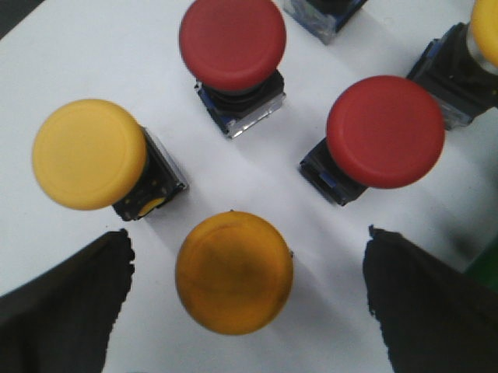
Question: How wide is the red button at pixel x=384, y=123, for grasping purposes (cm)? No need to be exact.
Answer: 4cm.

Question: From the red button at pixel x=384, y=123, how far is the yellow button cap at pixel x=485, y=13 (cm)? No need to be exact.
Answer: 5cm.

